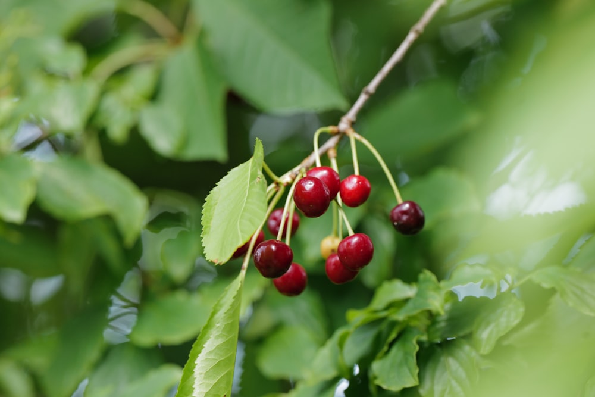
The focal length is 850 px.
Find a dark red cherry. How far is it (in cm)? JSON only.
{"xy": [272, 258], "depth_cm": 36.1}
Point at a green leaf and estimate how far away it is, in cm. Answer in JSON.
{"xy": [234, 208], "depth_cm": 33.8}
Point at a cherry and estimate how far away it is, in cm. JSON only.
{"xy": [311, 196], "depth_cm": 35.2}
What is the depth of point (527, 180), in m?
0.50
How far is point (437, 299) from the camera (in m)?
0.38
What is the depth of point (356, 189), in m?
0.39
